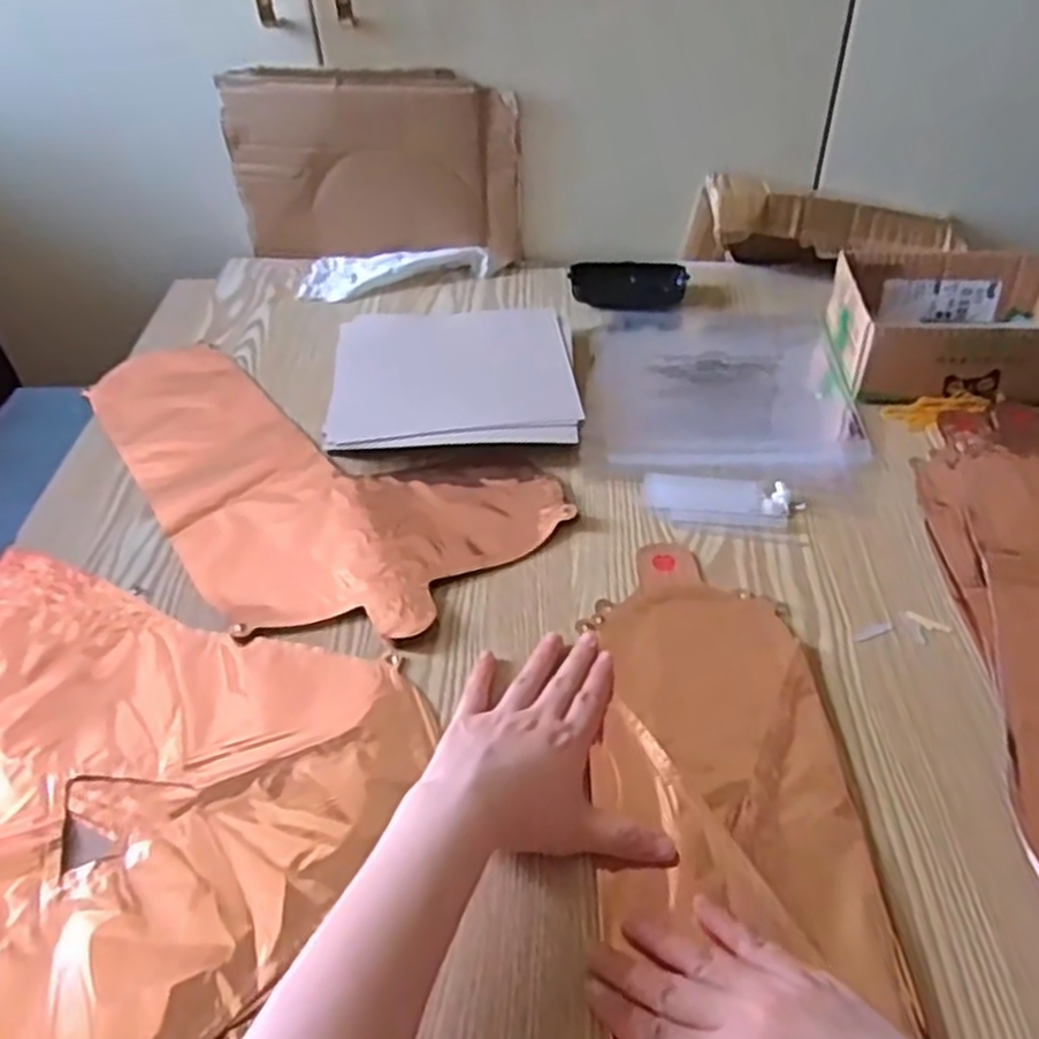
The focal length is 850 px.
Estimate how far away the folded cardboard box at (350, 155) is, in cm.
81.0
